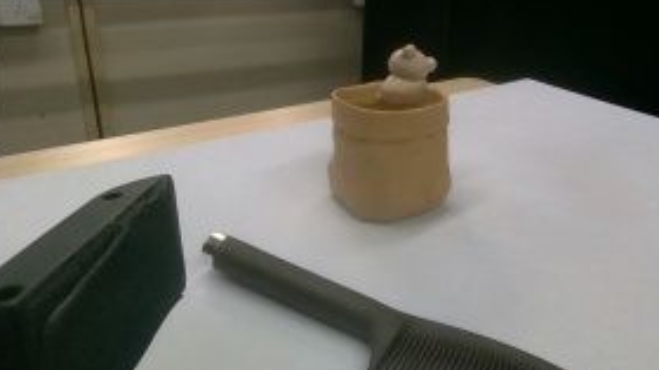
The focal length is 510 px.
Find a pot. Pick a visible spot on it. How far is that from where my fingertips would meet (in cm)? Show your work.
Where the fingertips would meet: pixel (418, 194), depth ≈ 11.4 cm
Pot: pixel (389, 152), depth ≈ 31.1 cm
Forward = object depth − fingertip depth = 31.1 − 11.4 = 19.7 cm
Right of the fingertips ≈ -0.1 cm
Down from the fingertips ≈ -1.3 cm
Straight-line distance = √(forward² + right² + down²) = √(19.7² + (-0.1)² + (-1.3)²) = 19.7 cm
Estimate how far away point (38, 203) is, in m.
0.326
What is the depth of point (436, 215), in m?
0.350
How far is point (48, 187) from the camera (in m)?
0.347
